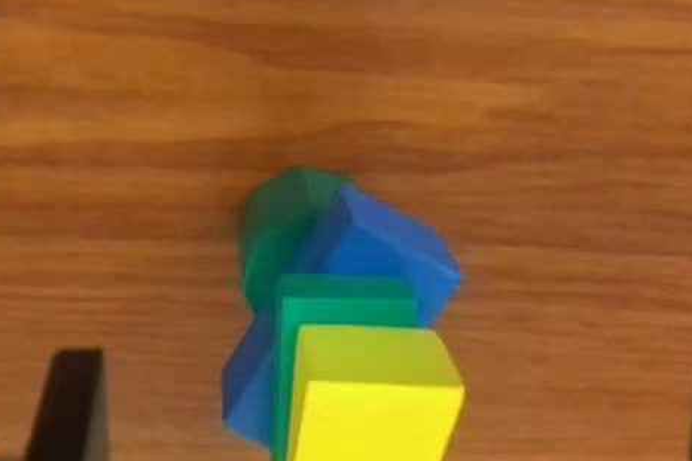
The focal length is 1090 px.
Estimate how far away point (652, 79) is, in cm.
30.8
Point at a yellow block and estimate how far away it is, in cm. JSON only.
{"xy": [377, 378], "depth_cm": 21.8}
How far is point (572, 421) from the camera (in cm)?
34.7
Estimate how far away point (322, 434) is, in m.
0.224
